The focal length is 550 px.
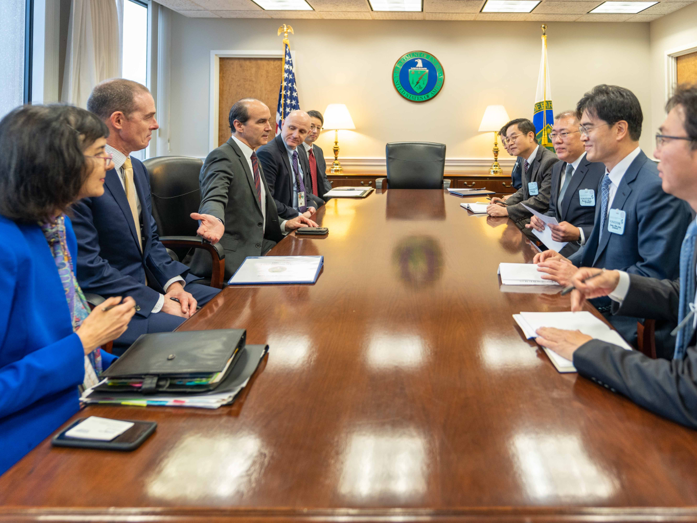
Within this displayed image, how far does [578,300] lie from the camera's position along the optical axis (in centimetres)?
142

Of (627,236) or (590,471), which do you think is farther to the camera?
(627,236)

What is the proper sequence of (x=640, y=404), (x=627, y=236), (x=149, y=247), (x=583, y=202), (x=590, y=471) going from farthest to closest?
(x=583, y=202) > (x=149, y=247) > (x=627, y=236) > (x=640, y=404) > (x=590, y=471)

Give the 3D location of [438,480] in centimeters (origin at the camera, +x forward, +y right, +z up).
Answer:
(75, 12, -30)

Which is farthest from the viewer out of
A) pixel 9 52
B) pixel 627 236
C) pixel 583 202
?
pixel 9 52

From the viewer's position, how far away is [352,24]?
7.51 metres

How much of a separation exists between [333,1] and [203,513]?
6.71 metres

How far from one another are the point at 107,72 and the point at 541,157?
4.20m

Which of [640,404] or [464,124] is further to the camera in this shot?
[464,124]

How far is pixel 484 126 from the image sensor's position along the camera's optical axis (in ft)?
23.7

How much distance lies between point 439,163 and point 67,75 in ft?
12.5

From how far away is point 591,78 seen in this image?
7.51m

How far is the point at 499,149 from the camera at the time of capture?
7681mm

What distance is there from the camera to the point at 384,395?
1.00 meters

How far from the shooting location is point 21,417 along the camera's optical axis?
1.06 metres

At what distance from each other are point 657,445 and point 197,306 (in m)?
1.87

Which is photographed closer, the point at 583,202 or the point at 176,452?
the point at 176,452

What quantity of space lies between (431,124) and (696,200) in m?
6.75

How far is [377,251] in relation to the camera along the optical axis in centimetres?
236

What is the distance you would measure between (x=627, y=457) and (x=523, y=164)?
451 centimetres

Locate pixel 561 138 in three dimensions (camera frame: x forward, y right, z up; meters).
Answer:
(3.39, 1.31, 0.76)

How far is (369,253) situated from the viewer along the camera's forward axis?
91.7 inches

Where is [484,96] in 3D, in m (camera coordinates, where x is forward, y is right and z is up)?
(7.60, 1.87, 2.28)
